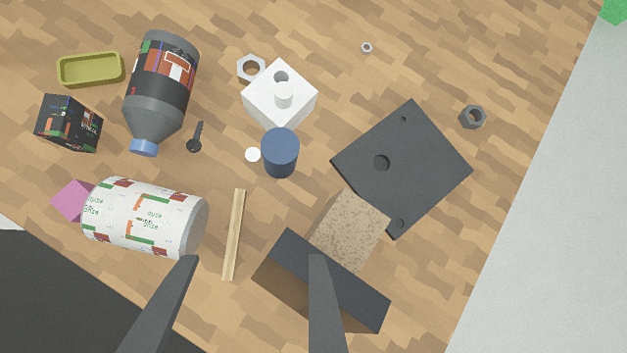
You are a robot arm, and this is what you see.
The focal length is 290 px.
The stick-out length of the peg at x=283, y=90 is 2.8cm.
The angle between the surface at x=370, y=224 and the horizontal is 0°.
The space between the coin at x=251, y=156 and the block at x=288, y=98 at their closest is 2.8cm.
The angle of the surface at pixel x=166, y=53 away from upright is 73°.
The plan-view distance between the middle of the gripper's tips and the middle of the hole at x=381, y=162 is 18.9cm.
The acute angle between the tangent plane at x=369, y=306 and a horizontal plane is 18°.
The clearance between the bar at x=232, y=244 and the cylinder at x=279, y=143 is 3.7cm.
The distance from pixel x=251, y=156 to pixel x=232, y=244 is 11.9cm.
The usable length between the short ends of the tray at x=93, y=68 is 7.0cm.
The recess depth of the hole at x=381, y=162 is 1.1cm.
